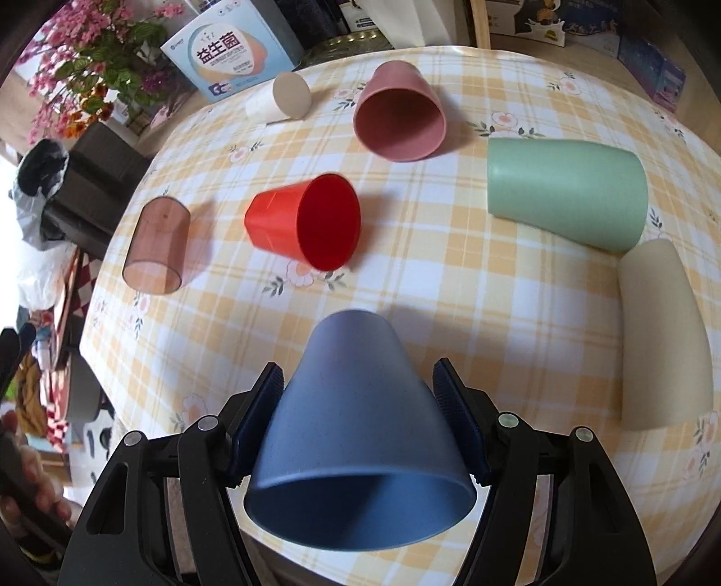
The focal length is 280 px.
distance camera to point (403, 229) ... 199 mm
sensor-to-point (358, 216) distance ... 200 mm
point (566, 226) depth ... 134 mm
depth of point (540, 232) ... 165 mm
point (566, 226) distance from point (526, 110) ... 170 mm
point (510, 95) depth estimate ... 209 mm
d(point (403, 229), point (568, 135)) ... 204 mm
